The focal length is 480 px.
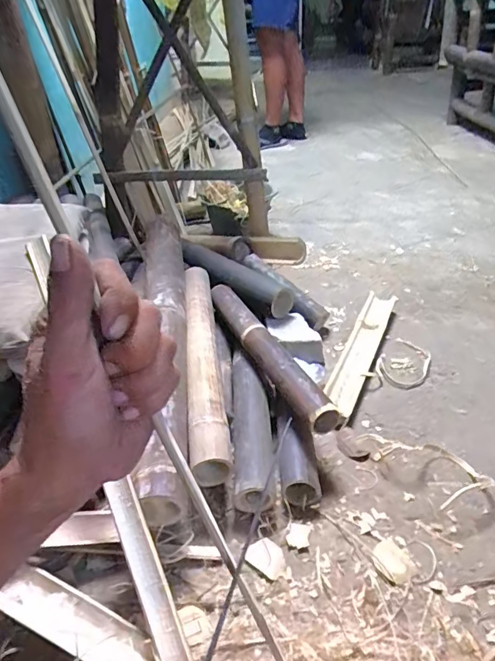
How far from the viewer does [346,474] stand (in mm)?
804

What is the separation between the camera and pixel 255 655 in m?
0.591

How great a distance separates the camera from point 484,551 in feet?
2.255

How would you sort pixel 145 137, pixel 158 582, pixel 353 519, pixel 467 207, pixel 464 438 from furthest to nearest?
pixel 467 207 → pixel 145 137 → pixel 464 438 → pixel 353 519 → pixel 158 582

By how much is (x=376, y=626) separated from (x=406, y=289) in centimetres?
85.0

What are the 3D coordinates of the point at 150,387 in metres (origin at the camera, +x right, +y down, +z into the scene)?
(-0.056, 0.033, 0.272)

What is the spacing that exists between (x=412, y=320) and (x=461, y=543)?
57.8 cm

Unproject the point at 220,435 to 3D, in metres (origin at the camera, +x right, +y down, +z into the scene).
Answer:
(-0.042, 0.161, 0.731)

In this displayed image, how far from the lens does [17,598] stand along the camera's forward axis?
0.613m

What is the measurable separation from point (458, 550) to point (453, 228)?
1.121m

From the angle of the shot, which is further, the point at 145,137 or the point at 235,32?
the point at 145,137

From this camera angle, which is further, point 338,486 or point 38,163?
point 38,163

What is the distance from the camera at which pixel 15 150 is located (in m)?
1.091

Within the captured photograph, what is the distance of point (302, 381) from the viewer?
79.1 cm

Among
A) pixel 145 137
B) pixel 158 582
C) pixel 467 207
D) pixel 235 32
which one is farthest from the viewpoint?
pixel 467 207

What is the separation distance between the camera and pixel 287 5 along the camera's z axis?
2.019m

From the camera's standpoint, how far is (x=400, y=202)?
1.691 meters

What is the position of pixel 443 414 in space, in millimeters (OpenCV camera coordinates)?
(371, 160, 902)

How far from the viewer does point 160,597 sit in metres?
0.586

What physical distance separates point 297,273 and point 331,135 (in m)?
1.418

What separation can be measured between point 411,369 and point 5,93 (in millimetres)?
954

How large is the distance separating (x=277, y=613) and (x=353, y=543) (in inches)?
5.84

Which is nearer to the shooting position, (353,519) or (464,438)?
(353,519)
